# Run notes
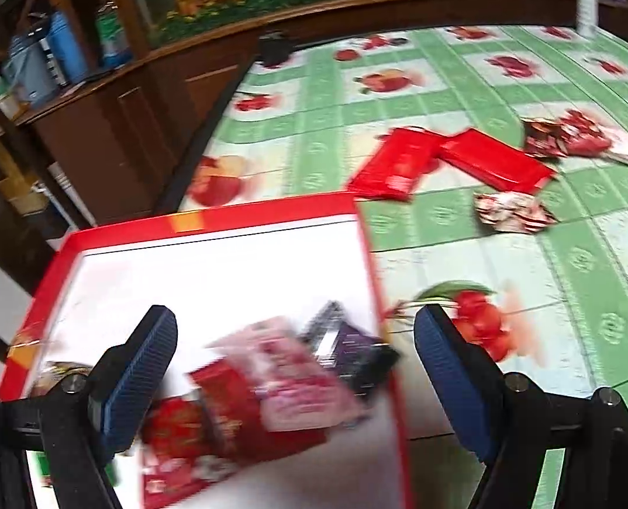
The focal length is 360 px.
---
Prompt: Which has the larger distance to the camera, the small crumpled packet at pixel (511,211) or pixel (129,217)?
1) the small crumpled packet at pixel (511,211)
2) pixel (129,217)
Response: 2

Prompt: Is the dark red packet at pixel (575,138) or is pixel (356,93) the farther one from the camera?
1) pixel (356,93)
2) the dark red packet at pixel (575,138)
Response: 1

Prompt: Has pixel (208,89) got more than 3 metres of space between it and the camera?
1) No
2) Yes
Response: 1

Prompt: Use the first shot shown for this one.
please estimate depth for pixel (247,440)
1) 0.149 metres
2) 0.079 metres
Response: 1

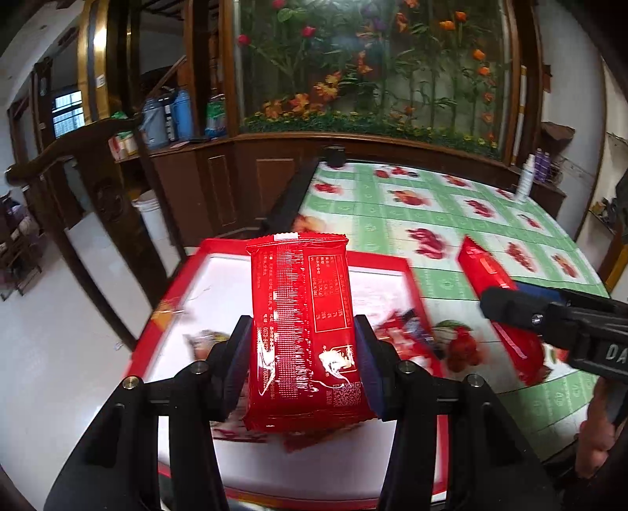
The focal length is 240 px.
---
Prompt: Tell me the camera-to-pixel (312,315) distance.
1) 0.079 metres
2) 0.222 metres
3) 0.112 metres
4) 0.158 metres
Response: 3

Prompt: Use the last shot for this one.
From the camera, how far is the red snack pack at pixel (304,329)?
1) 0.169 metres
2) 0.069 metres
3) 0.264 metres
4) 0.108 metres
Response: 4

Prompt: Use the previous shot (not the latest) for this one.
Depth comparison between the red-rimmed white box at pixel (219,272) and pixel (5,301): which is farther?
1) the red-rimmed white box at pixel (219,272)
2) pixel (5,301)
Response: 2

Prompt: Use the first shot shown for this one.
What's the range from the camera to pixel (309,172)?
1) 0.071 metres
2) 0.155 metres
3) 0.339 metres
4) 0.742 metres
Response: 3

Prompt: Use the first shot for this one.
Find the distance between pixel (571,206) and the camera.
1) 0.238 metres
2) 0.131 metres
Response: 1

